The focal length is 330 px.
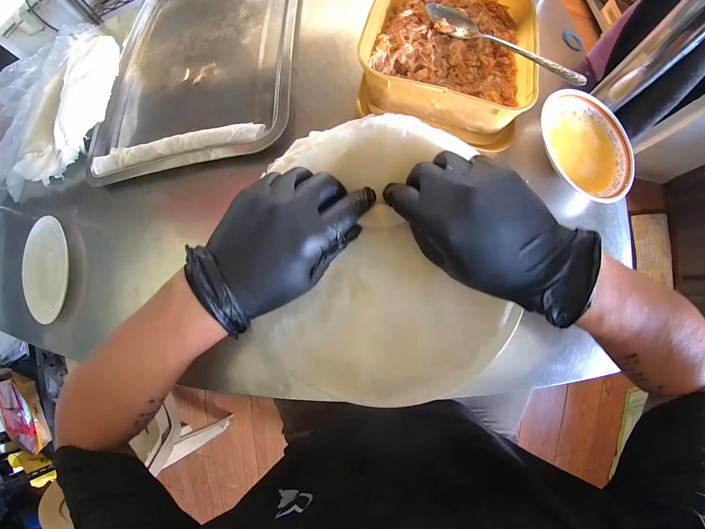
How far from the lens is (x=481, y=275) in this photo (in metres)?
0.196

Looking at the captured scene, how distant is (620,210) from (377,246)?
0.285 meters

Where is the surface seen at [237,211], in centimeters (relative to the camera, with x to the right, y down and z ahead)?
(-8.2, -3.7, 22.0)

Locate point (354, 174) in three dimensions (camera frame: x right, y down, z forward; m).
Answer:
(0.001, -0.075, 0.267)

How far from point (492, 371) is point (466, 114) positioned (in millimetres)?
356

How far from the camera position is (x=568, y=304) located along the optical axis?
175mm

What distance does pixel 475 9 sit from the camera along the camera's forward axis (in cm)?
25.5

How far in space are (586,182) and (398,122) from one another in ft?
0.663

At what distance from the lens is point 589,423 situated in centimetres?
101.9

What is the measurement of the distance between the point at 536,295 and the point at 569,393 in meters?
1.201

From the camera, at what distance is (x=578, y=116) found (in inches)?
10.45

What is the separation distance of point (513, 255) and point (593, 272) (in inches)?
2.29

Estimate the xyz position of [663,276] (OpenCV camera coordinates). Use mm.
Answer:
(1409, 68, 979)

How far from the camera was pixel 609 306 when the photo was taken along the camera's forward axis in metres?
0.170

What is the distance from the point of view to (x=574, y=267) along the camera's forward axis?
0.564 ft

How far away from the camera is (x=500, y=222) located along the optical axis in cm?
18.6

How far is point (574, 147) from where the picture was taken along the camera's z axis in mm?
269
